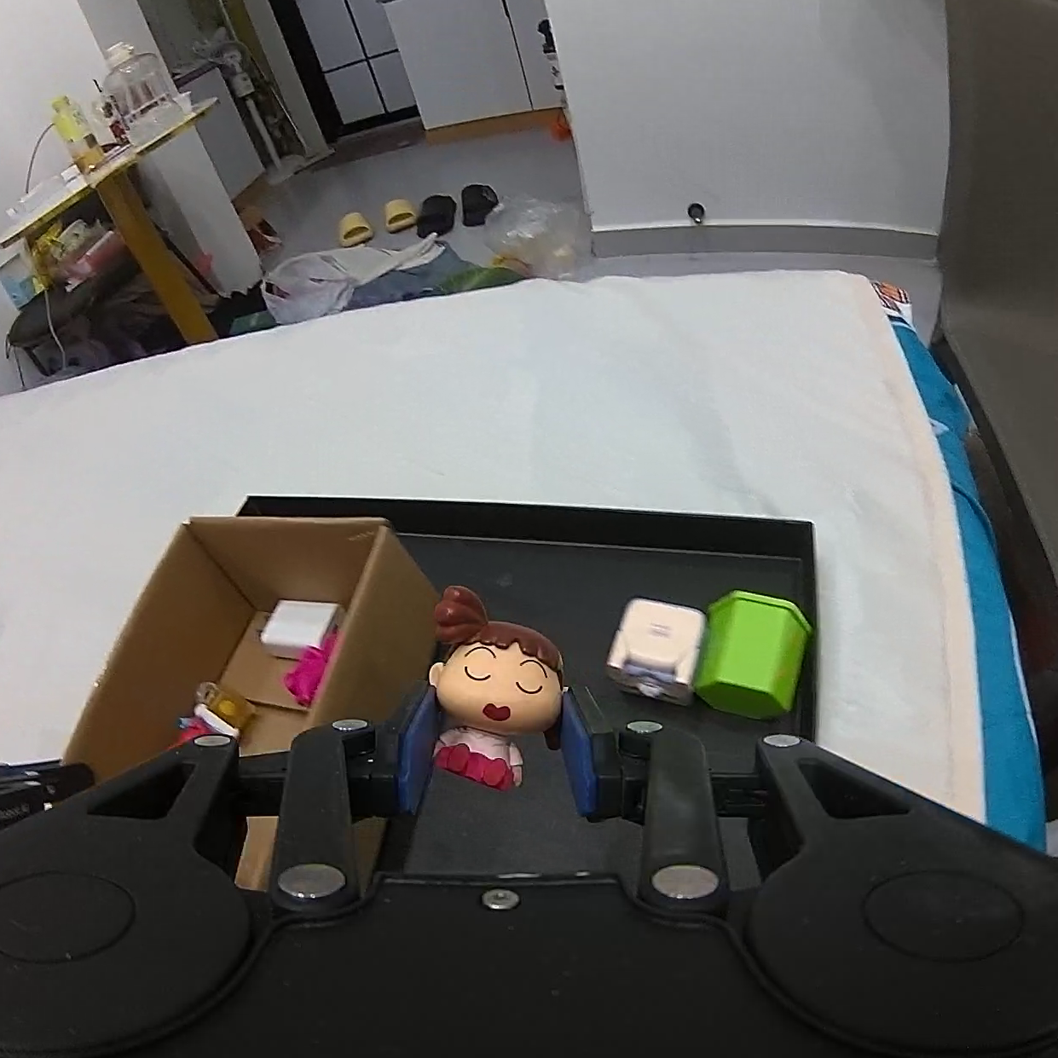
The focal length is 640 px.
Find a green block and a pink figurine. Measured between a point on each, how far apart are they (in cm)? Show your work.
Green block: at (759, 635), depth: about 27.9 cm
Pink figurine: at (498, 685), depth: about 12.3 cm
Gap across the image: about 12.2 cm
Depth gap = 27.9 - 12.3 = 15.6 cm
Straight-line distance = sqrt(gap across the image^2 + depth gap^2) = sqrt(12.2^2 + 15.6^2) = 19.8 cm
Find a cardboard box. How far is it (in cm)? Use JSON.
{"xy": [194, 623], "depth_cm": 35.5}
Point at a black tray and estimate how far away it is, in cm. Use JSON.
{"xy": [555, 569], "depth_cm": 38.0}
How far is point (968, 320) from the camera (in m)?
0.462
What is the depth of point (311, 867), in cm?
5.9
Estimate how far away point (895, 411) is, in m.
0.377
